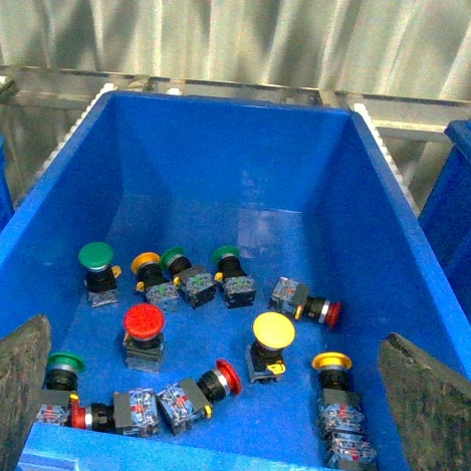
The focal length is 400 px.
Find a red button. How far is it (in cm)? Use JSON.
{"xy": [145, 318], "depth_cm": 39.7}
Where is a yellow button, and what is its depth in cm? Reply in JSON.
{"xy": [274, 330], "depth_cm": 39.6}
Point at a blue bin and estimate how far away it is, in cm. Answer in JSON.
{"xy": [292, 185], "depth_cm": 62.5}
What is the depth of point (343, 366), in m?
0.399
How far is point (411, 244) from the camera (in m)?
0.337
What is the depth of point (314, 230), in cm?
61.4
